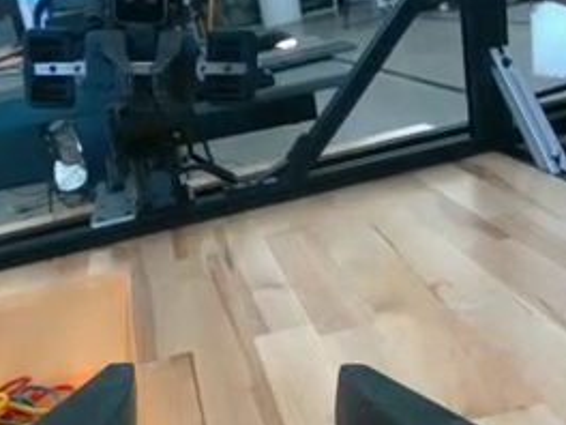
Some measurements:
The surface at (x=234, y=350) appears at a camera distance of 37.5 centimetres.
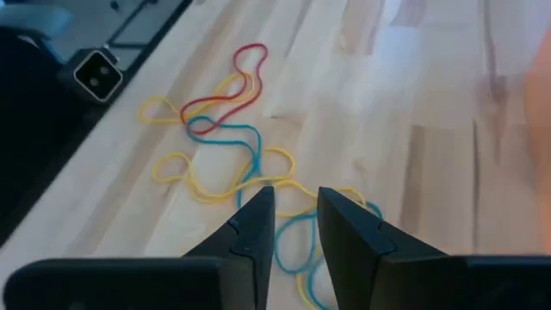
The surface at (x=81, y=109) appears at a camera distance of 32.4 centimetres.
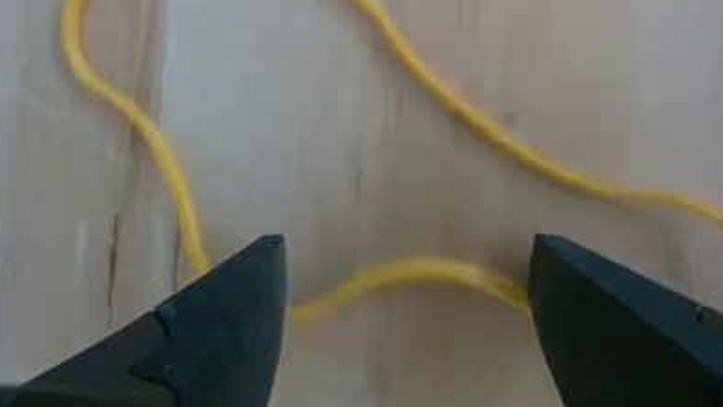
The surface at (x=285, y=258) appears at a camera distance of 9.4 centimetres.
